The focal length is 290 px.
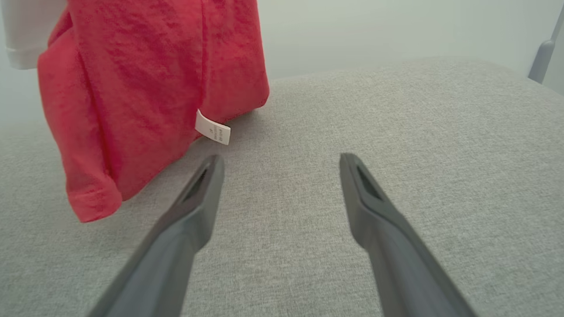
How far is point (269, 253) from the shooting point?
0.199 meters

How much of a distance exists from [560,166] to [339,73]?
10.58 inches

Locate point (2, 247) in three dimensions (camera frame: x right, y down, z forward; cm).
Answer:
(-22.5, 7.3, 22.0)

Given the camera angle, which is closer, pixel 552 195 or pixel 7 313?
pixel 7 313

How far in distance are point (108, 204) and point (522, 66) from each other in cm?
101.2

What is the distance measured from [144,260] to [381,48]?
0.765 meters

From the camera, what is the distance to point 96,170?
0.178m

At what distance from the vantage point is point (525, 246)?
191 millimetres

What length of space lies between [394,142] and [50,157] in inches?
14.59

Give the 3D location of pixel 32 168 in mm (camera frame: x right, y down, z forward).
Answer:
(-272, 11, 299)

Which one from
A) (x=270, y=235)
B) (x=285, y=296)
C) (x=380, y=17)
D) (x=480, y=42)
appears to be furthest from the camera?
(x=480, y=42)

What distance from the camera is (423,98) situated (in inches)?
13.17

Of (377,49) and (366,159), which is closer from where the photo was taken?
(366,159)

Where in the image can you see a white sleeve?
[22,18]

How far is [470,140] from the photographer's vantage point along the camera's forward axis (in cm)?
26.9

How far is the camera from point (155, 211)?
0.233 metres

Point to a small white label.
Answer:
(212, 127)

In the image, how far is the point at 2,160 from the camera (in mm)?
322

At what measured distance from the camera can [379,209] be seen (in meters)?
0.083
